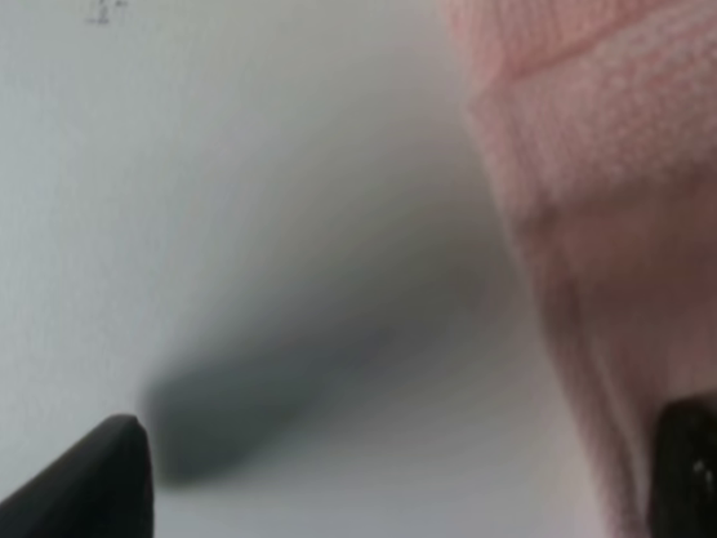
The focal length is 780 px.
the pink towel at pixel x=635, y=168 distance from fingertips = 0.055 m
